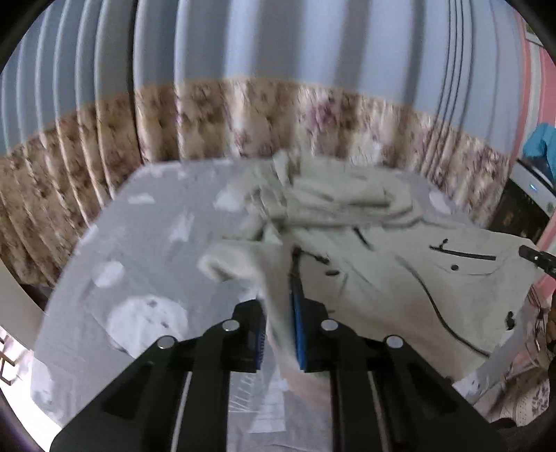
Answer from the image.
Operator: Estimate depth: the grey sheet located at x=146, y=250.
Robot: 31.0 cm
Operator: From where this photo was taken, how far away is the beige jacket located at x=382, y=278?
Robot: 29.5 cm
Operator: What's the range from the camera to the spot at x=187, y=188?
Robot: 47.1 cm
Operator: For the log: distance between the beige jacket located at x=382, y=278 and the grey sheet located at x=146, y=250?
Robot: 38.4 cm
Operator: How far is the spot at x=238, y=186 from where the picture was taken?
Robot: 43.3 cm
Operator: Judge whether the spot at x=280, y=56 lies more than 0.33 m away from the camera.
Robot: yes
